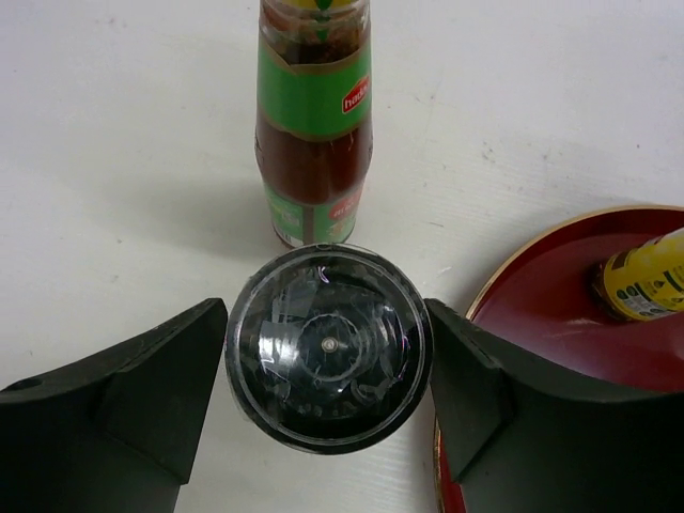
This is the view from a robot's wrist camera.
Input: is the spot at pixel (289,121) more distant from the lens than the spot at pixel (157,18)
Yes or no?
Output: no
Input: What's the depth to the spot at pixel (53,307)? Report lengths in cm.
Output: 25.2 centimetres
Input: Now determine: the spot at pixel (77,259) or the spot at pixel (180,28), which is farther from the camera?
Output: the spot at pixel (180,28)
Input: Say how far the spot at pixel (53,307) is from the spot at pixel (77,259). Report lengths in cm.
Output: 3.2 centimetres
Input: Which object has the greater depth, the spot at pixel (90,246) or the spot at pixel (665,242)?
Output: the spot at pixel (90,246)
Input: Estimate the true distance between the spot at pixel (289,121) and the spot at pixel (157,18). Report lengths in cm.
Output: 25.3 centimetres
